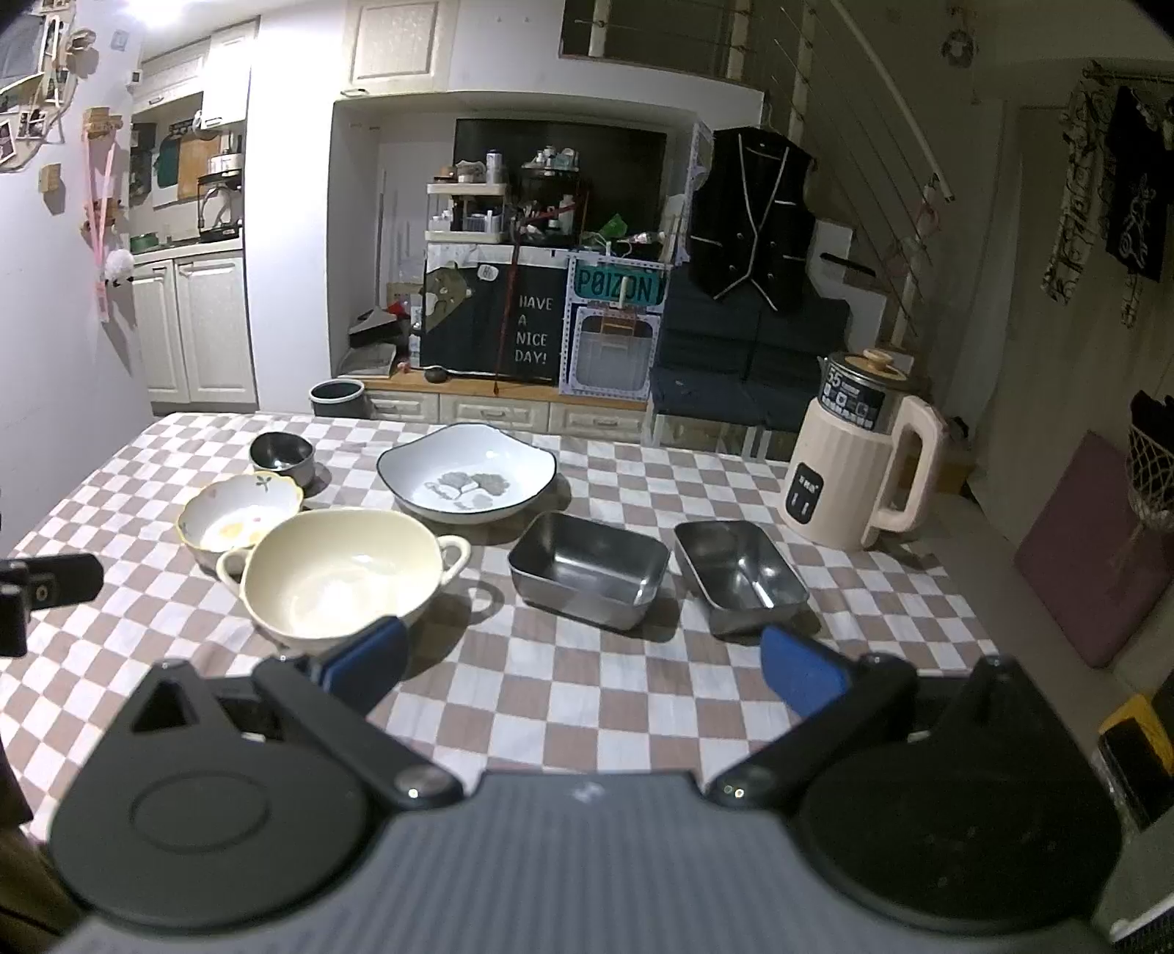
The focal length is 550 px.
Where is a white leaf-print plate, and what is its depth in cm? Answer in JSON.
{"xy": [465, 473], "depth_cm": 71.0}
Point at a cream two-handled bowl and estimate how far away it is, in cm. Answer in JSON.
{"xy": [340, 573], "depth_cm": 52.2}
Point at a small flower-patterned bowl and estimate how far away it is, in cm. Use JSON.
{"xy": [239, 509], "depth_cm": 56.7}
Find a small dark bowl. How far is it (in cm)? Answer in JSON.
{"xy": [281, 450], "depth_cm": 67.0}
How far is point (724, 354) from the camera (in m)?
2.093
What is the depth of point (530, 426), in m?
2.368
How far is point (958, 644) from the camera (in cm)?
50.2
